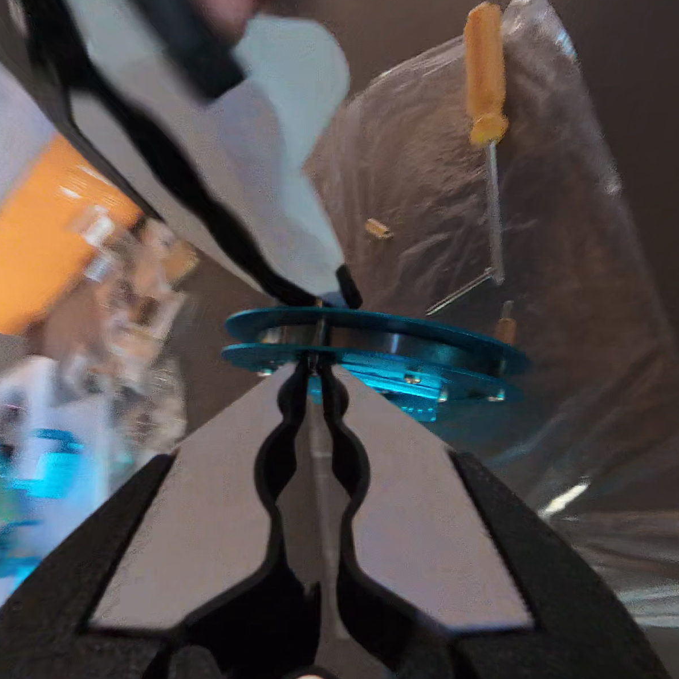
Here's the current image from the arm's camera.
Q1. Say whether the blue disc assembly at (374,354) sits closer to the lens than the point at (586,318) does.
A1. Yes

Q2. nearer the camera? the point at (80,430) or the point at (566,647)
Tell me briefly.
A2. That's the point at (566,647).

Q3. The point at (560,323) is how far from the blue disc assembly at (374,354) (cm)? Tell me briefly.
A3. Roughly 12.0 cm in a straight line.

